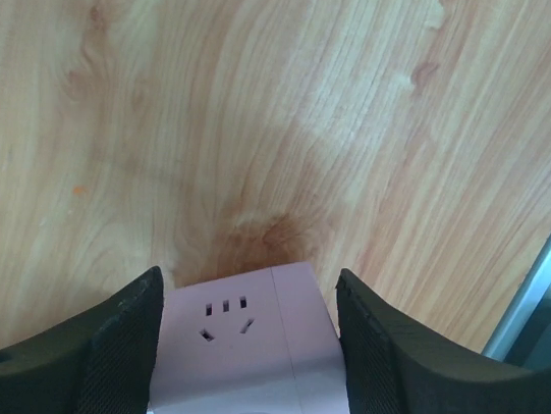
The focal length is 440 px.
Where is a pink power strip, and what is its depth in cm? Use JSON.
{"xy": [248, 382], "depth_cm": 12.0}
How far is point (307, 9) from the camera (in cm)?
15.6
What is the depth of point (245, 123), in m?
0.17
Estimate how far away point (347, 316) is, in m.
0.13
